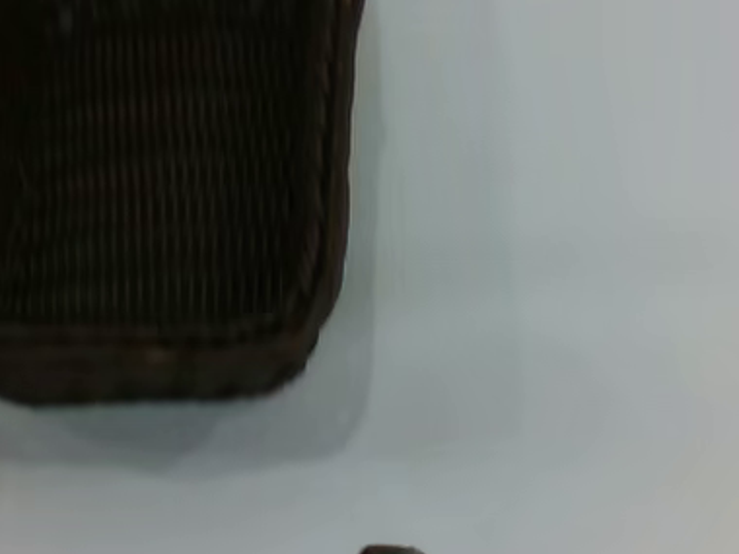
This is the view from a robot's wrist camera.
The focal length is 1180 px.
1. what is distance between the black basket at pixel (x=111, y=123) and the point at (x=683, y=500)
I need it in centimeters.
Close to 33.1 centimeters.
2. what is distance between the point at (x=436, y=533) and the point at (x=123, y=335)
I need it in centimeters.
Close to 15.4 centimeters.
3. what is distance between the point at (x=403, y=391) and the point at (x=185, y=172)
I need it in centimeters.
Close to 16.2 centimeters.
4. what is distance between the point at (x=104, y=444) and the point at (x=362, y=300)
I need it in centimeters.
Close to 13.4 centimeters.
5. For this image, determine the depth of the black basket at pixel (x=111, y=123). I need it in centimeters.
Maybe 60.5 centimeters.
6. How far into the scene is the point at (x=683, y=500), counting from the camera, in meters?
Roughly 0.489 meters.
